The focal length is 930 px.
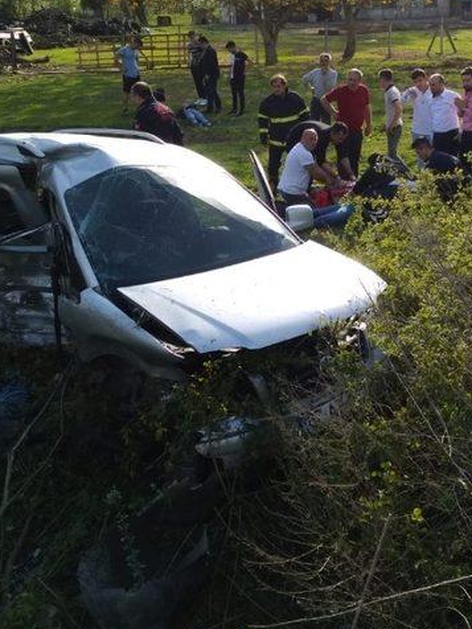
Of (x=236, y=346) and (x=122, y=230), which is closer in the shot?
(x=236, y=346)

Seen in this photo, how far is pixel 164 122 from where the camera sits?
10.9 meters

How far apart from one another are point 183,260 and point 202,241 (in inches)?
11.4

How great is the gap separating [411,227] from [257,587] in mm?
2695

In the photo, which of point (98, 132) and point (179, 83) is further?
point (179, 83)

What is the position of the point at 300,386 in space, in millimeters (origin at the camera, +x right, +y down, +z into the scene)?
(339, 372, 4869)

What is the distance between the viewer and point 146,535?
451cm

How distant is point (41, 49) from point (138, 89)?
105 ft

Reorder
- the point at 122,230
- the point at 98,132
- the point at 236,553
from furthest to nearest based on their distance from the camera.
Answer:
the point at 98,132 > the point at 122,230 > the point at 236,553

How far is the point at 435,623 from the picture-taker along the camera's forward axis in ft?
12.4

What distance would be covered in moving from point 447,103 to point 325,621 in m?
8.16

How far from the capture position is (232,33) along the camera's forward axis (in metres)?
49.2

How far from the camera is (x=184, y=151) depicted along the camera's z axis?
7.08 meters

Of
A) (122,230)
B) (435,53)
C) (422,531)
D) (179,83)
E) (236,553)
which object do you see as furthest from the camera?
(435,53)

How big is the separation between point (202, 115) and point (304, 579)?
15.6 m

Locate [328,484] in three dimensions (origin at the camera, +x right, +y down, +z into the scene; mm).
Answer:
(413, 750, 4181)

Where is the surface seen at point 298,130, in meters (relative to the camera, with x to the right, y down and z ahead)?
(0.72, -2.15, 10.66)

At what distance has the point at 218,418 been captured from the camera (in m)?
4.59

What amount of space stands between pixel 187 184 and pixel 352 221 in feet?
6.62

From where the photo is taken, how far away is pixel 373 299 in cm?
529

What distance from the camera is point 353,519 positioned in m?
4.04

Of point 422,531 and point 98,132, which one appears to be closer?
point 422,531

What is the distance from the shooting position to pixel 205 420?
4579 millimetres
